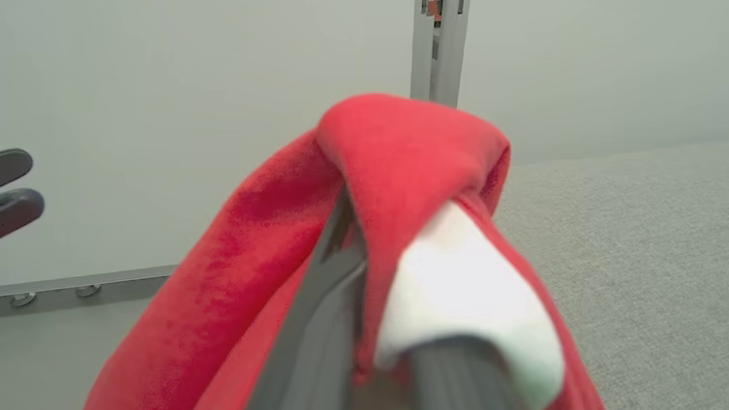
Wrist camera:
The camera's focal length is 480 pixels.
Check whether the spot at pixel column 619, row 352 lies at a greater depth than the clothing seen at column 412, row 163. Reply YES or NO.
YES

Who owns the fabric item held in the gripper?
I can't tell from the photo who owns it.

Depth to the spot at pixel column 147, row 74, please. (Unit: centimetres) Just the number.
61.9

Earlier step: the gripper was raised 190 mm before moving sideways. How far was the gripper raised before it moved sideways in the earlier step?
It was raised 190 mm.

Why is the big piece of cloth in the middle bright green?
It's red, not green.

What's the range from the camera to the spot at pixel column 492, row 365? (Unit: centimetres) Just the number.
6.7

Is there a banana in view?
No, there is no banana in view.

